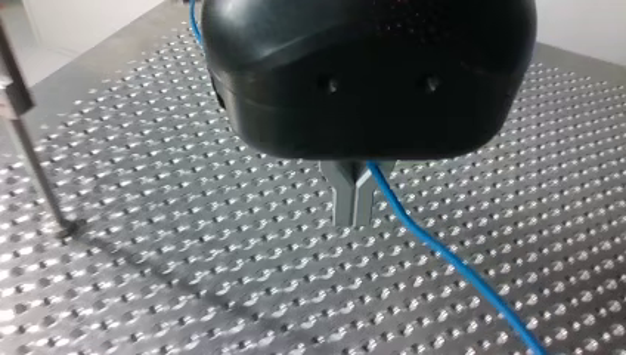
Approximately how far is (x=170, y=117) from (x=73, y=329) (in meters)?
0.206

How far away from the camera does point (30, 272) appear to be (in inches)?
11.29

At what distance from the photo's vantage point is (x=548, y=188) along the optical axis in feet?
1.334

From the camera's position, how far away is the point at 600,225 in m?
0.384

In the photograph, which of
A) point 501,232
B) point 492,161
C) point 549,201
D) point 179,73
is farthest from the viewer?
point 179,73

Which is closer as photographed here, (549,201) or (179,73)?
(549,201)

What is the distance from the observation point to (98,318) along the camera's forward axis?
10.72 inches

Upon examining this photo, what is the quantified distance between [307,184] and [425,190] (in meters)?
0.102

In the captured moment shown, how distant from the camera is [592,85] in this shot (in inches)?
21.65

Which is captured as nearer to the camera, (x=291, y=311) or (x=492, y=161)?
(x=291, y=311)

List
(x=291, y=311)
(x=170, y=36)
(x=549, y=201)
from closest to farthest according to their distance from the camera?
(x=291, y=311) < (x=549, y=201) < (x=170, y=36)

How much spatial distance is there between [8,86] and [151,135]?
17.2 cm

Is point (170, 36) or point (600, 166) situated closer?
point (600, 166)

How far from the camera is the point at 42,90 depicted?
41.3 cm

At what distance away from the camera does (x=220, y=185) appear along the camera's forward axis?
1.179 ft

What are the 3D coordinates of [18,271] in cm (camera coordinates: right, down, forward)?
(-19.2, 5.1, 28.8)

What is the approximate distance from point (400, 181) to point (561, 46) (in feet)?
1.375

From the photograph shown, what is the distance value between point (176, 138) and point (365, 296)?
21.3 cm

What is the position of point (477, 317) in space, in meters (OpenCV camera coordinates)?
(0.109, 0.086, 0.306)

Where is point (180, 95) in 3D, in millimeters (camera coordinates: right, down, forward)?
(-132, -93, 434)

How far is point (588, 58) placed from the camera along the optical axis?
0.599 meters

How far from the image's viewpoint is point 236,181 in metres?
0.365

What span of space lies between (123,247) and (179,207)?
0.161 feet
